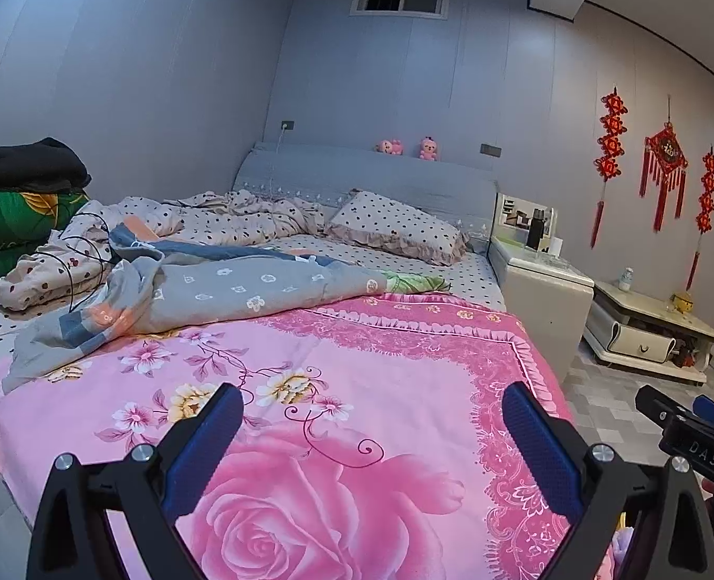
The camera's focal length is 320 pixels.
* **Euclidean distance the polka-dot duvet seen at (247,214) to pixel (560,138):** 2.34 m
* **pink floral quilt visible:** yes
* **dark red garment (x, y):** not in view
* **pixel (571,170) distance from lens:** 1.99 m
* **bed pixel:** (478,272)
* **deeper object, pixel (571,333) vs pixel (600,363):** pixel (600,363)
